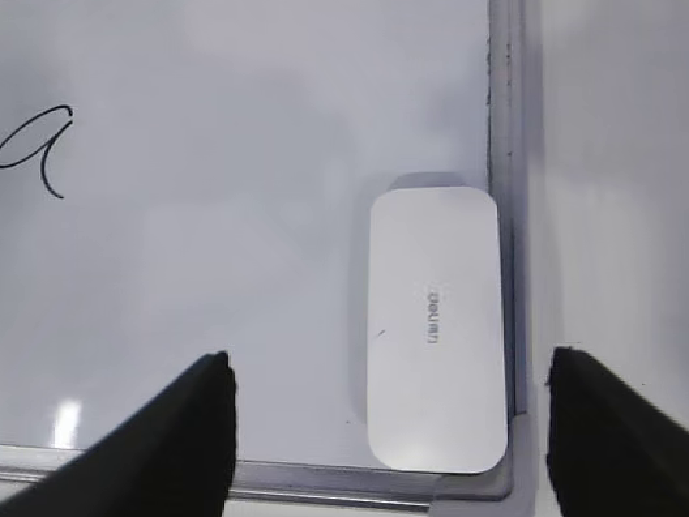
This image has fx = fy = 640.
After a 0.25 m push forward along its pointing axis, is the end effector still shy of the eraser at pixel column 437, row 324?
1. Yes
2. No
2

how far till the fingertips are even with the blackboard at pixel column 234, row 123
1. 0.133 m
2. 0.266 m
2

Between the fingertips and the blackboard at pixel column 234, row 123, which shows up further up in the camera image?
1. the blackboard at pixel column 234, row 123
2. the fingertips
1

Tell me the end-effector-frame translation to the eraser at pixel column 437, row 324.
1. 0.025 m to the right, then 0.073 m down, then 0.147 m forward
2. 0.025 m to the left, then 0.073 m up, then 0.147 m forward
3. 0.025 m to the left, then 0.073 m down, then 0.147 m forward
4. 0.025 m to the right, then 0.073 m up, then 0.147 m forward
1

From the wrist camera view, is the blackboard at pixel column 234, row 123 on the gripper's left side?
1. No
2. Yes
2

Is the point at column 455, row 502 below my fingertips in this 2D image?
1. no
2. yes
2

